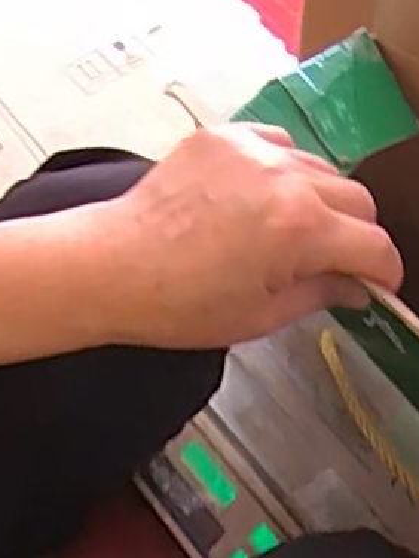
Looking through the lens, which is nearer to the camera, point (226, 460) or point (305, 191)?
point (305, 191)

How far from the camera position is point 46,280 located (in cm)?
29.6

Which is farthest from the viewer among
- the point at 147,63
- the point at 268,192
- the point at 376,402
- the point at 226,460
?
the point at 147,63

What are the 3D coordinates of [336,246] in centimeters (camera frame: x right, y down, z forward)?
(4.5, -1.2, 29.4)

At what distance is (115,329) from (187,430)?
14.49 inches

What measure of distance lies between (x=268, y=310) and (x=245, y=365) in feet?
1.19

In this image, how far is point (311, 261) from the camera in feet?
0.96

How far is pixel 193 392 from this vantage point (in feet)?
1.37

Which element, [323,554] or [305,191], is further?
[323,554]

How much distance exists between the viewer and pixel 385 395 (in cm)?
41.7

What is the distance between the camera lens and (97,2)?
988 mm

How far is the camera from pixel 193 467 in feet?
2.26

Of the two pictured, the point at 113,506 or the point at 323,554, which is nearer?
the point at 323,554

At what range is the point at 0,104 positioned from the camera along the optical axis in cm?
96.0

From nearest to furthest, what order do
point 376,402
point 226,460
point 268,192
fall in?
point 268,192 < point 376,402 < point 226,460

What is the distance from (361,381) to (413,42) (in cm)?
19.5

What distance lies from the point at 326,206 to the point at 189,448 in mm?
416

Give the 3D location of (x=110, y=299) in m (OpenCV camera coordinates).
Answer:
(-0.035, 0.007, 0.300)

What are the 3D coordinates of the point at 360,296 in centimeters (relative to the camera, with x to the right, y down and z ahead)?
(6.2, 0.7, 34.2)

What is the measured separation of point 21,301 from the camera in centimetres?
29.7

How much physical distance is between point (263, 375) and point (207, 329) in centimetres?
36.7

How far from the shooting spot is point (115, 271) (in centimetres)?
29.6
